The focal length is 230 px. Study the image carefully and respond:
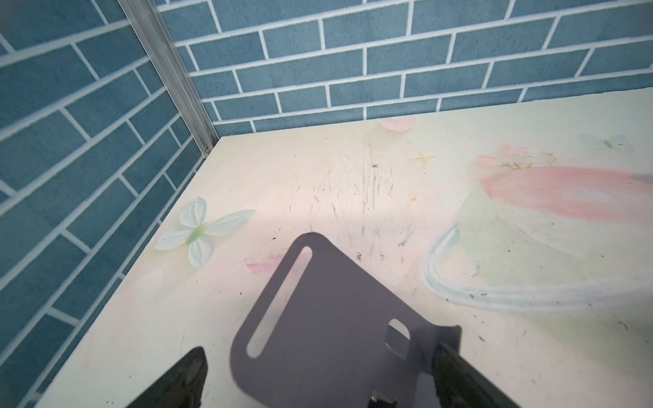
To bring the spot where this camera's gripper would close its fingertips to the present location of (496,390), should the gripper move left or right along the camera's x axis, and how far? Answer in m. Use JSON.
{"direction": "right", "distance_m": 0.053}

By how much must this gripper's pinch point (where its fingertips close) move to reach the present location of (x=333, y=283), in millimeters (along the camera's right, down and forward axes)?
(15, -1, 109)

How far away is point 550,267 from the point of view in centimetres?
18.2

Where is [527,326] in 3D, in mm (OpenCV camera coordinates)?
(146, 67, 158)

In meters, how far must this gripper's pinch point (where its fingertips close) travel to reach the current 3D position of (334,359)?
0.08

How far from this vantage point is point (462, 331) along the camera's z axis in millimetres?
163

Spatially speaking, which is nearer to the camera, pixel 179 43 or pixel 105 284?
pixel 105 284

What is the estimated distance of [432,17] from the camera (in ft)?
1.04

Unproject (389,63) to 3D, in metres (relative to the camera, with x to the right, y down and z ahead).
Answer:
(0.113, -0.236, 0.362)

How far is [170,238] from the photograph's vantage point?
0.28 metres

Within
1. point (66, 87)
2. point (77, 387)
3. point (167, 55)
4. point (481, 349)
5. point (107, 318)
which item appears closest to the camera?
point (481, 349)

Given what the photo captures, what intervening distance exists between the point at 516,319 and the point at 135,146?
0.47 metres

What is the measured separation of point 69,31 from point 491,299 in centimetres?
49.5

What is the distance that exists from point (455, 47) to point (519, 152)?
17.9 cm

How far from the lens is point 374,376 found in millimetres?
154

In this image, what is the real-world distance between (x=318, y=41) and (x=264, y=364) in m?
0.41

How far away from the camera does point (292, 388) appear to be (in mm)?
157

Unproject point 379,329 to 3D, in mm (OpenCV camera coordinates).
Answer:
(46, 75, 173)

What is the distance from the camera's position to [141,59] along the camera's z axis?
34.9cm

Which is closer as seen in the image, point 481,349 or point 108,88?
point 481,349

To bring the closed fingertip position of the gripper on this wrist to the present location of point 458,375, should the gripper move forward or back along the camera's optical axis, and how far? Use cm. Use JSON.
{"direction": "back", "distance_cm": 2.1}

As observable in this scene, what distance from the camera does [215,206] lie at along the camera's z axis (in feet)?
1.00

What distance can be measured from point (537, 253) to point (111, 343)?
0.38 meters

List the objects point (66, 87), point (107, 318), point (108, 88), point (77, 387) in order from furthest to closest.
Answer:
1. point (108, 88)
2. point (66, 87)
3. point (107, 318)
4. point (77, 387)

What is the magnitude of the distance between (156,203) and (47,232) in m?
0.14

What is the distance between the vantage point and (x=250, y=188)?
1.041 feet

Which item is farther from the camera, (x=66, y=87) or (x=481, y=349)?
(x=66, y=87)
